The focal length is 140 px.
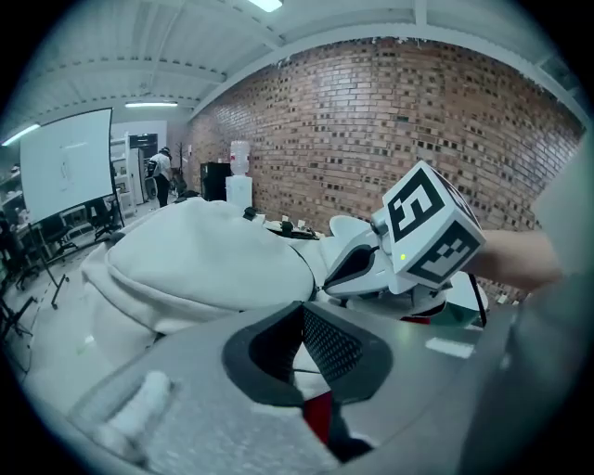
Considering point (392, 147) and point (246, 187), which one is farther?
point (246, 187)

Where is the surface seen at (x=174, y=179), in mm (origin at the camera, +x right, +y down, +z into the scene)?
(-3305, -1413, 2842)

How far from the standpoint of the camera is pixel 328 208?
132.0 centimetres

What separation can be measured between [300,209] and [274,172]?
555mm

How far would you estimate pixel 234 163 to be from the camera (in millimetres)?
1543

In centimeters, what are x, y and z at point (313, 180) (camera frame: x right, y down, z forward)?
(14.0, -51.4, 132.0)

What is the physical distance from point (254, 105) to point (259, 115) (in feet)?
0.664

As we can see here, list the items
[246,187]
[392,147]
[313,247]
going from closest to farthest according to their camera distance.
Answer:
[313,247], [392,147], [246,187]

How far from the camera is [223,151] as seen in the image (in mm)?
2043

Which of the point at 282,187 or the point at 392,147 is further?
the point at 282,187

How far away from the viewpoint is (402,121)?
720mm

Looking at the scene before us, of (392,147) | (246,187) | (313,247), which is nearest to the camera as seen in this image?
(313,247)

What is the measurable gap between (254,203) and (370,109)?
5.727 ft

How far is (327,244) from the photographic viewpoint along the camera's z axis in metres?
0.324

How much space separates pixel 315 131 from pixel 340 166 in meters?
0.426

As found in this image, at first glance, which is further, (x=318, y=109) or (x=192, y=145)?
(x=192, y=145)

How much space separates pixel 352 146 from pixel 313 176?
1.498 feet

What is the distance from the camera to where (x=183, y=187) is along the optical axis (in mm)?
2959

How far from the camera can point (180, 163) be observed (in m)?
3.029

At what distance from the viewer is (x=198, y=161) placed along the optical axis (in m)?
2.822

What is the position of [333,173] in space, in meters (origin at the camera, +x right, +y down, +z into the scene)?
(0.310, -0.536, 1.178)

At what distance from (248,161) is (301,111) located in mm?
881

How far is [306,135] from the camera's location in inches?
47.13
